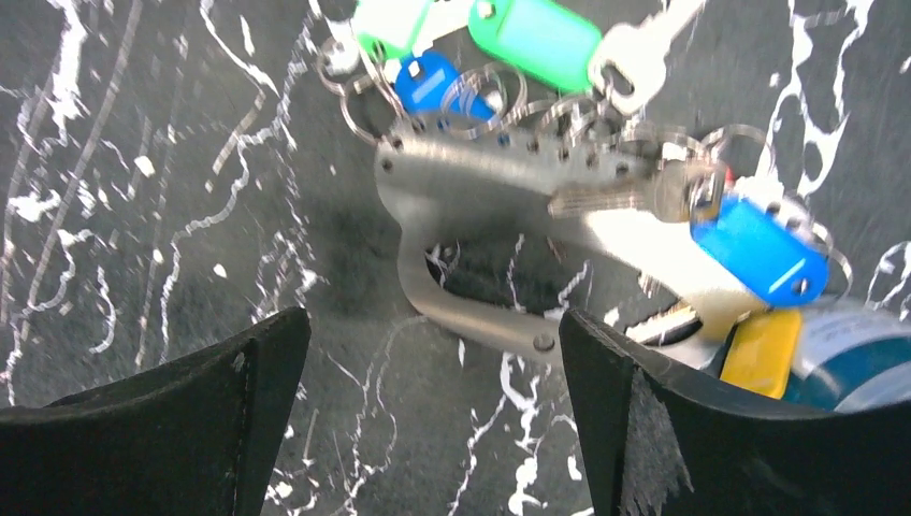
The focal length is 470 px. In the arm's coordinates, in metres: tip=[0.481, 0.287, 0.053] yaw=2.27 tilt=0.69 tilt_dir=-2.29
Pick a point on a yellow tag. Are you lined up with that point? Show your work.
Yellow tag: pixel (757, 364)
Going straight down, the gripper lands at: (444, 293)
Offset right in the image ≈ 0.108 m
Offset up in the image ≈ -0.018 m
Image right, in the arm's axes = (cos(yaw), sin(yaw)) = (cos(2.27), sin(2.27)) = (-0.644, 0.765)
Image up, in the arm's axes = (-sin(yaw), cos(yaw)) = (-0.765, -0.644)
Move = offset right * image right + offset up * image up = 0.108 * (-0.644, 0.765) + (-0.018) * (-0.765, -0.644) = (-0.056, 0.094) m
Target = tip + move = (0.481, 0.287) + (-0.056, 0.094) = (0.425, 0.381) m
Length of the move = sqrt((-0.056)^2 + 0.094^2) = 0.109 m
Lined up (within 0.02 m)? 0.109 >= 0.02, so no
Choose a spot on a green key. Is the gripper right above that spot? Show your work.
Green key: pixel (377, 31)
Going straight down, the gripper lands at: (444, 293)
Offset right in the image ≈ -0.021 m
Offset up in the image ≈ 0.092 m
Image right, in the arm's axes = (cos(yaw), sin(yaw)) = (cos(2.27), sin(2.27)) = (-0.644, 0.765)
Image up, in the arm's axes = (-sin(yaw), cos(yaw)) = (-0.765, -0.644)
Move = offset right * image right + offset up * image up = -0.021 * (-0.644, 0.765) + 0.092 * (-0.765, -0.644) = (-0.057, -0.075) m
Target = tip + move = (0.481, 0.287) + (-0.057, -0.075) = (0.424, 0.212) m
Length of the move = sqrt((-0.057)^2 + (-0.075)^2) = 0.094 m
Lined up (within 0.02 m)? 0.094 >= 0.02, so no
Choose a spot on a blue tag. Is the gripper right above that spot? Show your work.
Blue tag: pixel (769, 260)
Going straight down, the gripper lands at: (444, 293)
Offset right in the image ≈ 0.109 m
Offset up in the image ≈ 0.017 m
Image right, in the arm's axes = (cos(yaw), sin(yaw)) = (cos(2.27), sin(2.27)) = (-0.644, 0.765)
Image up, in the arm's axes = (-sin(yaw), cos(yaw)) = (-0.765, -0.644)
Move = offset right * image right + offset up * image up = 0.109 * (-0.644, 0.765) + 0.017 * (-0.765, -0.644) = (-0.083, 0.072) m
Target = tip + move = (0.481, 0.287) + (-0.083, 0.072) = (0.398, 0.359) m
Length of the move = sqrt((-0.083)^2 + 0.072^2) = 0.110 m
Lined up (within 0.02 m)? 0.110 >= 0.02, so no
